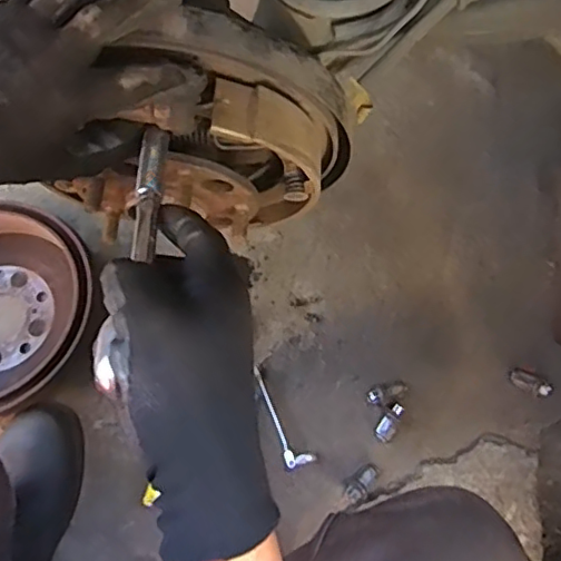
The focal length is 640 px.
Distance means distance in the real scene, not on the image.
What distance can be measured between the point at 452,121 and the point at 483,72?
4.47 inches

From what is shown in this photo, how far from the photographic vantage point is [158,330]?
29.2cm

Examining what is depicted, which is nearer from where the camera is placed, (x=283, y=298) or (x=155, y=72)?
(x=155, y=72)

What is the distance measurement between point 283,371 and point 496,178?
1.357 ft

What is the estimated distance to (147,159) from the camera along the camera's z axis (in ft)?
1.33

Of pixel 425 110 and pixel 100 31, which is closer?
pixel 100 31

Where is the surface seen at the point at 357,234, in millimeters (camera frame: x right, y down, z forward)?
(109, -66, 886)

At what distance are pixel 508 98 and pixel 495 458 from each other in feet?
1.76

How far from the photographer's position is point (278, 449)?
2.522 feet

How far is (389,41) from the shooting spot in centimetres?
53.2

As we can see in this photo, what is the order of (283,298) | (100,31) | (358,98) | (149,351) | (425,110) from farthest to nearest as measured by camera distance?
1. (425,110)
2. (283,298)
3. (358,98)
4. (100,31)
5. (149,351)

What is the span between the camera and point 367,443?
0.78 m

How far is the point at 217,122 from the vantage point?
407 millimetres

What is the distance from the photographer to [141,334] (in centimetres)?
29.2

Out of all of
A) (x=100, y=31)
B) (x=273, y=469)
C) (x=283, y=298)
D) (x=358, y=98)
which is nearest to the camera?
(x=100, y=31)

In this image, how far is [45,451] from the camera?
29.27 inches

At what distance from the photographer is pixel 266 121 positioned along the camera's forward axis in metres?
0.42

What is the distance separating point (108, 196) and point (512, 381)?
555 millimetres

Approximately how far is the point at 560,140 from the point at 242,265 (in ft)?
1.60

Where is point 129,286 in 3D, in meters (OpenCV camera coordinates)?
(-0.072, 0.002, 0.313)

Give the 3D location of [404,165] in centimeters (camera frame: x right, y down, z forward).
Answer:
(18.6, -17.3, 93.6)

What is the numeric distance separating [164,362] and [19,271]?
64.8 centimetres
